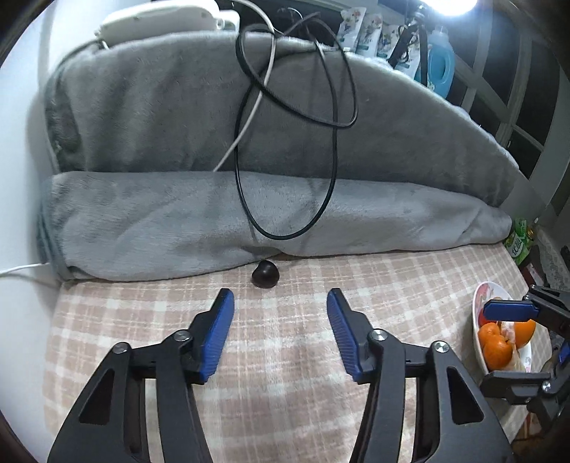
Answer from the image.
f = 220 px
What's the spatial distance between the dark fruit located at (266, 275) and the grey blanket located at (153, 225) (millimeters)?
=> 110
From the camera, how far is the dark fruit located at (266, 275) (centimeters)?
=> 18.9
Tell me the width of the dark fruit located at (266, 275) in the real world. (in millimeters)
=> 23
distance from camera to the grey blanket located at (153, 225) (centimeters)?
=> 16.9
